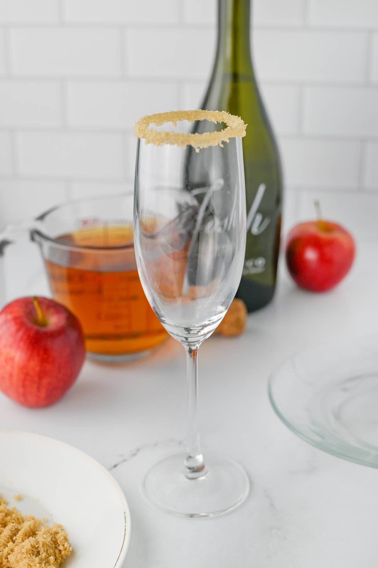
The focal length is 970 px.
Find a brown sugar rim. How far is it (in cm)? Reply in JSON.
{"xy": [190, 137], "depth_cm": 50.9}
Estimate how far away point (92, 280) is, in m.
0.70
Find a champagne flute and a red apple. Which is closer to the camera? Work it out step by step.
Champagne flute: at (191, 278), depth ≈ 54.7 cm
Red apple: at (319, 254), depth ≈ 84.0 cm
Depths: 54.7 < 84.0
Closer to the camera: champagne flute
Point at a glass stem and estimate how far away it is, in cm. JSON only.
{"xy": [193, 433], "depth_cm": 59.6}
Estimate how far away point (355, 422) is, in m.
0.65
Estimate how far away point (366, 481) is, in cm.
59.9
